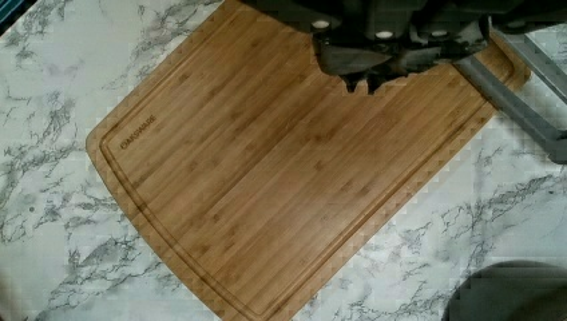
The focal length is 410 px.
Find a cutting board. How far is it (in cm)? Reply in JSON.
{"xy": [268, 186], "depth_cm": 43.0}
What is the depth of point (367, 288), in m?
0.420
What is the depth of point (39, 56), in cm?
50.4
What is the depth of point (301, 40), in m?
0.451
